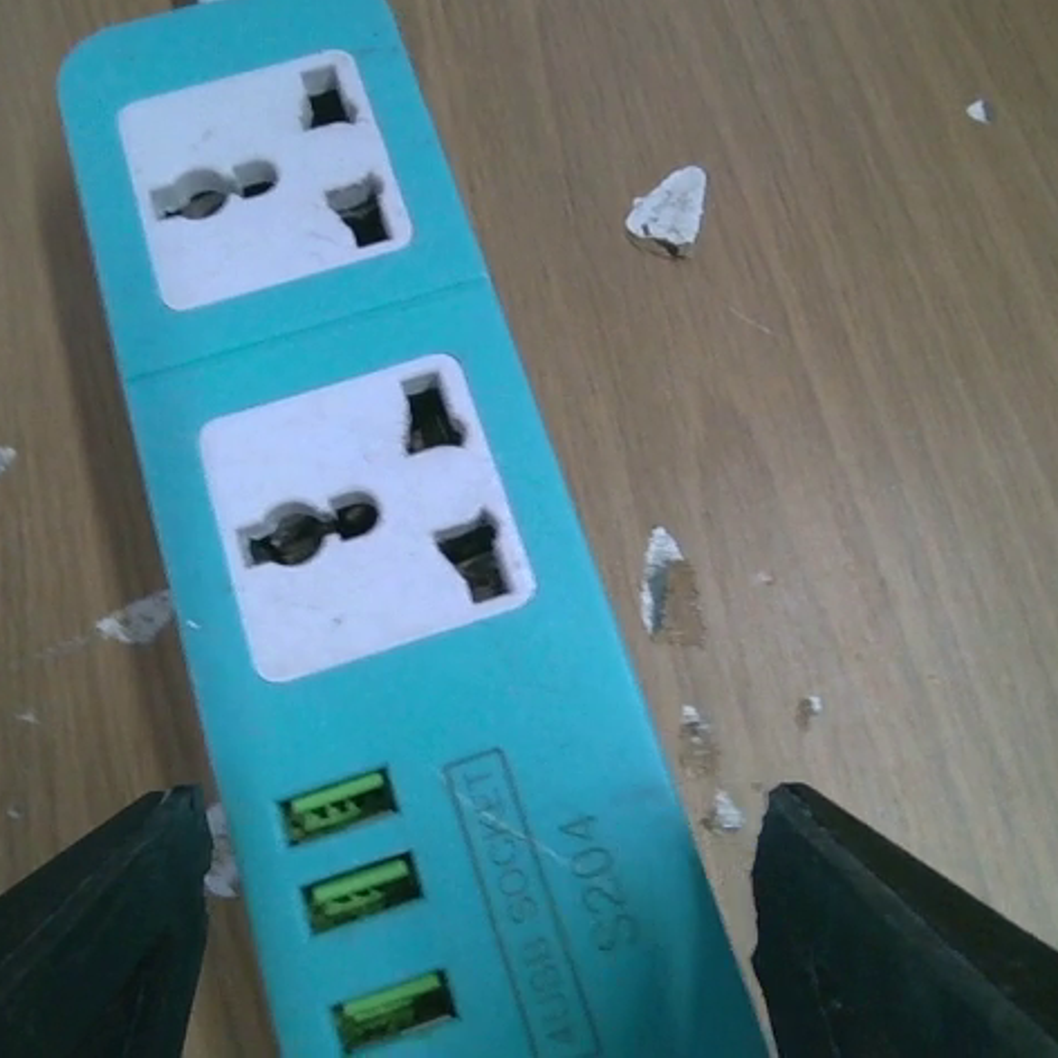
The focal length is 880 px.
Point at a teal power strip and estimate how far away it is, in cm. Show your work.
Pixel: (476, 884)
Edges: (181, 626), (568, 497)
Span in pixels = √((568 − 181)² + (626 − 497)²) = 408 px
Real span ≈ 4.8 cm
Depth = focal length × real span / span in pixels = 880 × 4.8 / 408 = 10.4 cm
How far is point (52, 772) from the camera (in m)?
0.127
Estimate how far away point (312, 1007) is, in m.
0.091
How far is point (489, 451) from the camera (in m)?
0.107
